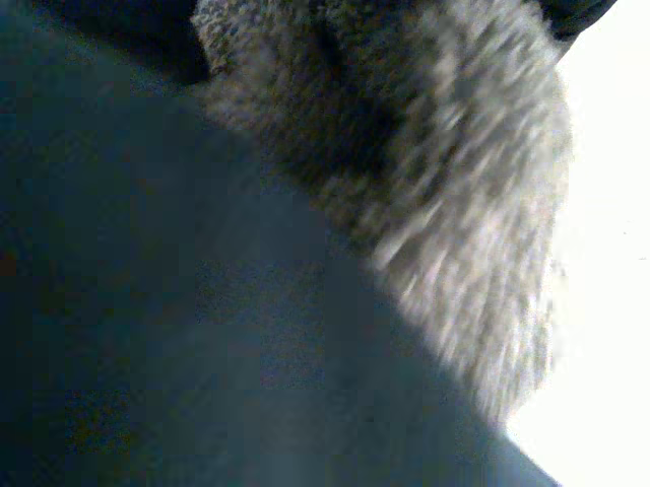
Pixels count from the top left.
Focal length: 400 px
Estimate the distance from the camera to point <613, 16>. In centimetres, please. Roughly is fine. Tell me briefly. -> The depth of point <613, 16> is 59 cm.
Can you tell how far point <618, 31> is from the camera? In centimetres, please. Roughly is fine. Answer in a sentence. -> From the viewpoint of this photo, point <618, 31> is 59 cm away.
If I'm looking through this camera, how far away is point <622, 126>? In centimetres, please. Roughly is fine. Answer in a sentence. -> From where the picture was taken, point <622, 126> is about 54 cm away.
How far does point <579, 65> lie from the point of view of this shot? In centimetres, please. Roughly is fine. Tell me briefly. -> The image puts point <579, 65> at a depth of 58 cm.
